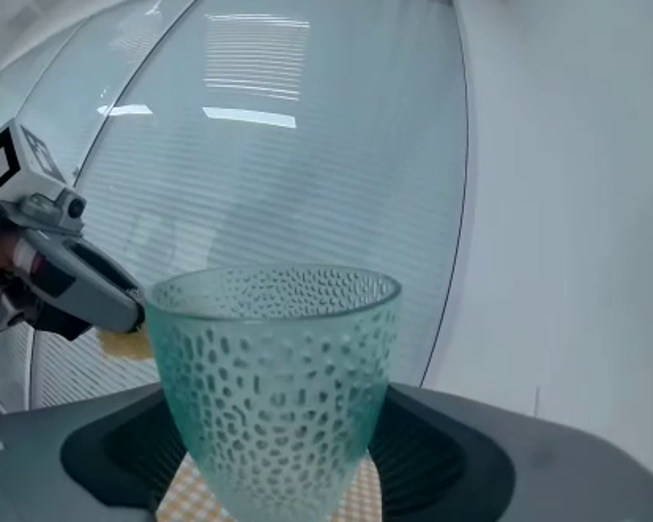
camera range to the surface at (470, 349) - 45 centimetres
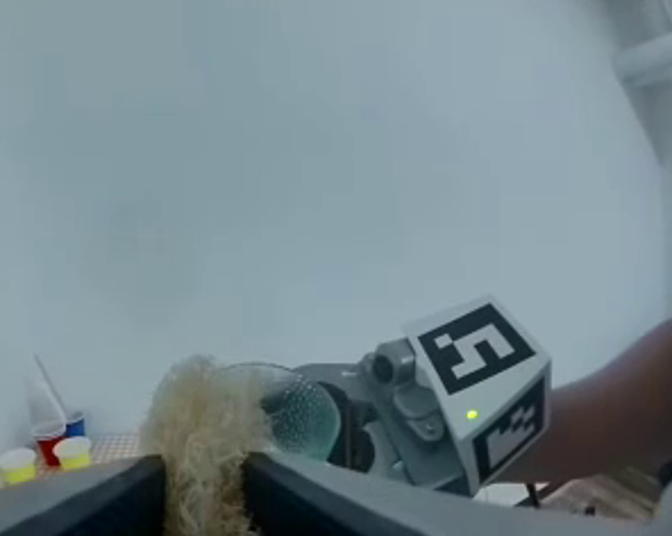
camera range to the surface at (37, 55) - 52 centimetres
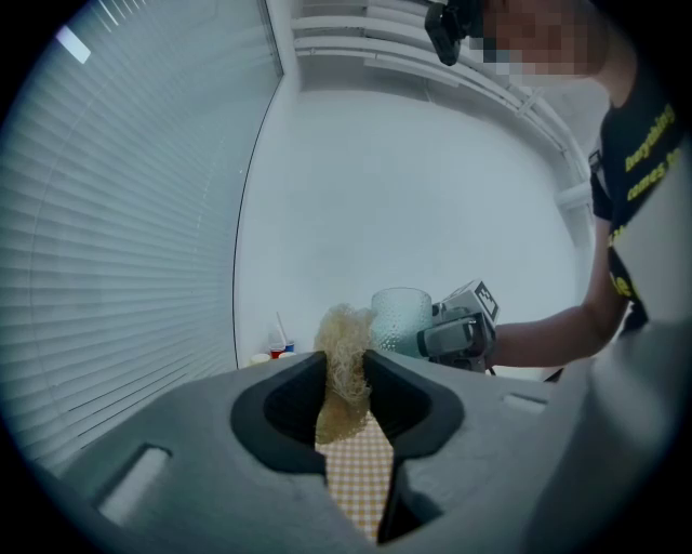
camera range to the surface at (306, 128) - 82 centimetres
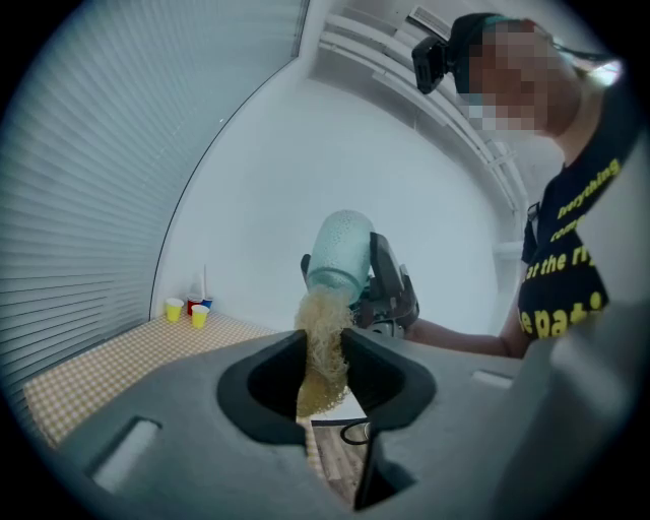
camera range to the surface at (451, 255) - 106 centimetres
